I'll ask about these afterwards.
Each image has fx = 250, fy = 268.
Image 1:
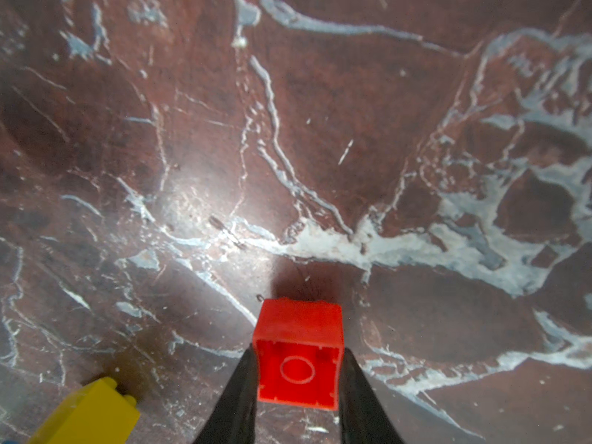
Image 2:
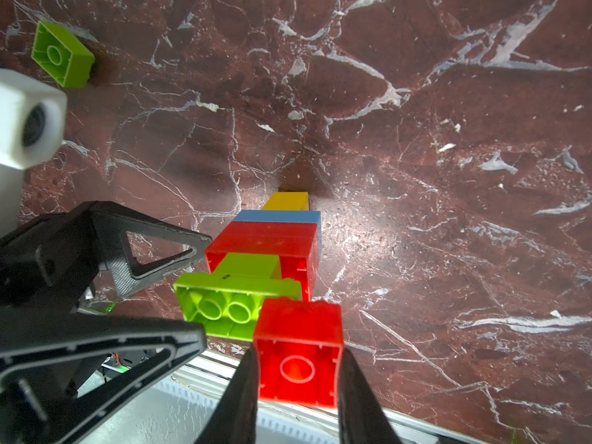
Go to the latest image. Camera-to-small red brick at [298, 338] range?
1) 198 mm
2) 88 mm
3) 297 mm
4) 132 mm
2
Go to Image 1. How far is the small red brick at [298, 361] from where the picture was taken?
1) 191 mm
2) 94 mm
2
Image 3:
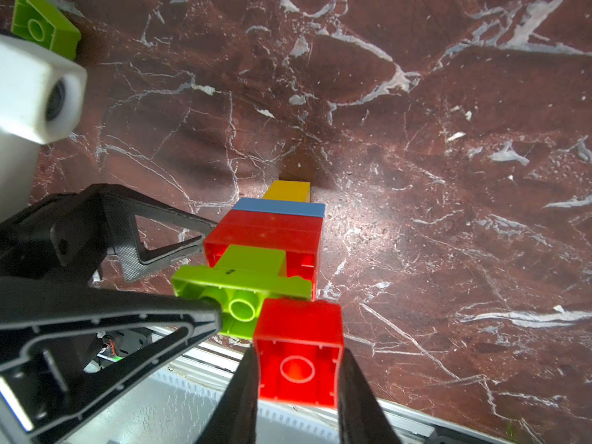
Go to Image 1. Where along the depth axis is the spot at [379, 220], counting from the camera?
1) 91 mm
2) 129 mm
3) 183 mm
1
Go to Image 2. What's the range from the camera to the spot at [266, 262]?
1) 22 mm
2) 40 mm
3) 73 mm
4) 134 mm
4
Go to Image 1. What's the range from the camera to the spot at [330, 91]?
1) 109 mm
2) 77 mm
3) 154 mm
2
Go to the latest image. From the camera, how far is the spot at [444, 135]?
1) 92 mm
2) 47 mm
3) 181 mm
3
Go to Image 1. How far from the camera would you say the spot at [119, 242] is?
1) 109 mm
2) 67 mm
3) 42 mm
1
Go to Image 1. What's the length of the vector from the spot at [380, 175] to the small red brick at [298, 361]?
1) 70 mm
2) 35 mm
1
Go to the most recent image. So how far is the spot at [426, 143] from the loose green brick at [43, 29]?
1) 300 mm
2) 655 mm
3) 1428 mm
1
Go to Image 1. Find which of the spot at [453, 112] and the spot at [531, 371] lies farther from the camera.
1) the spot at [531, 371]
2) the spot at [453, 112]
1
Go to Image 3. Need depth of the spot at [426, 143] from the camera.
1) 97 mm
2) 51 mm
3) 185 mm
3
